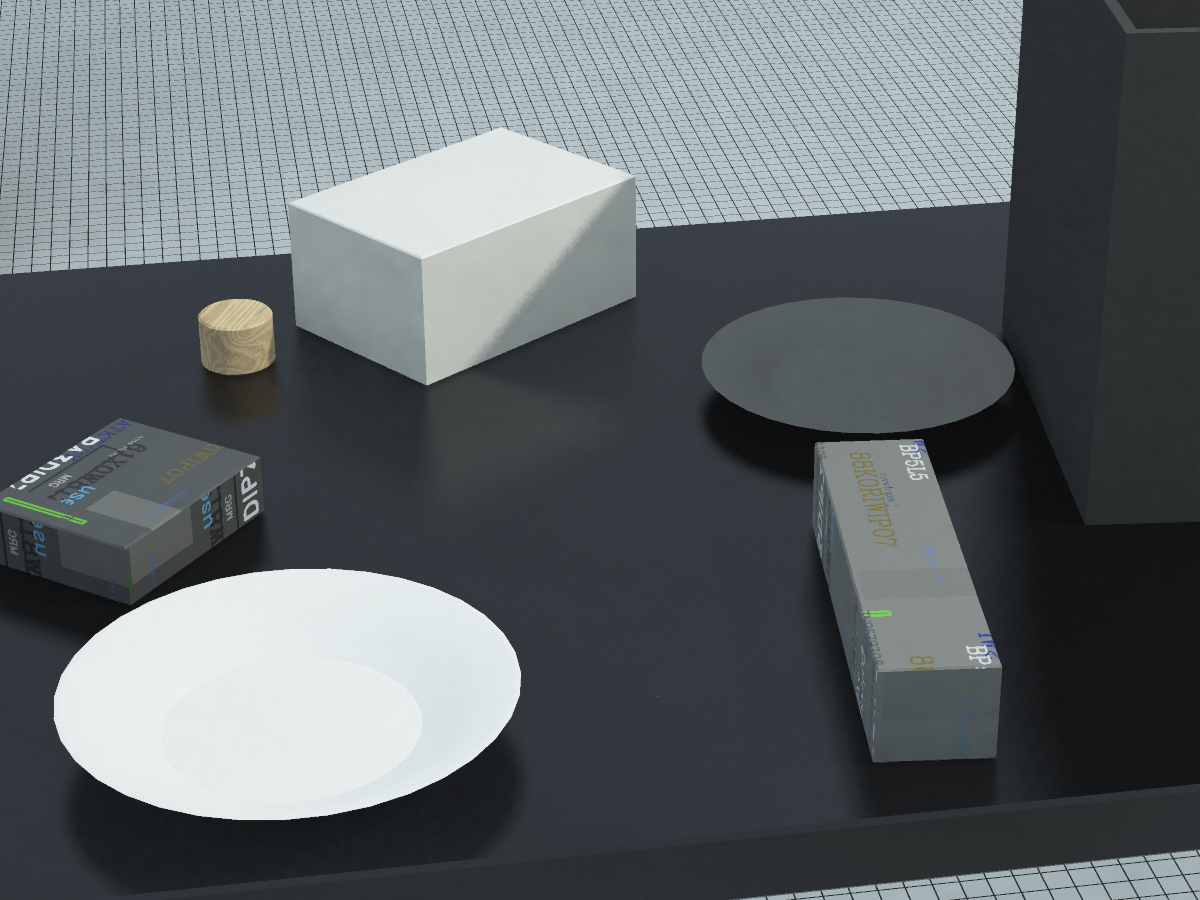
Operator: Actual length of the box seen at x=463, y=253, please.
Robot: Somewhere around 0.18 metres.
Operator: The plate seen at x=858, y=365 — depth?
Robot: Roughly 1.30 metres.
